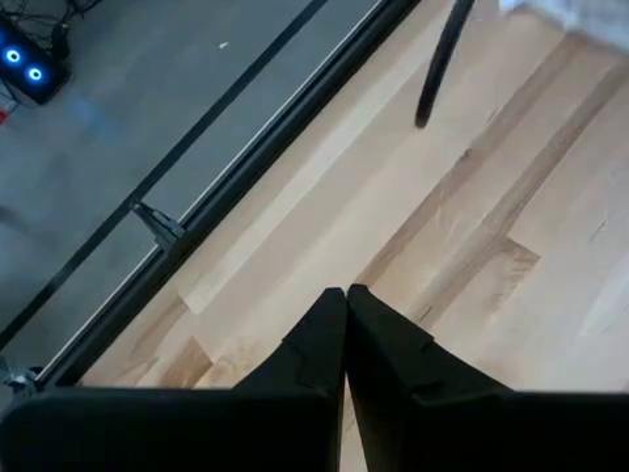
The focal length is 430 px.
Looking through the camera, the spot at pixel <545, 371> is about 0.25 m away.
From the lens, the spot at pixel <191, 316> is about 0.36 m away.
The spot at pixel <115, 78> is at a depth of 2.18 m.
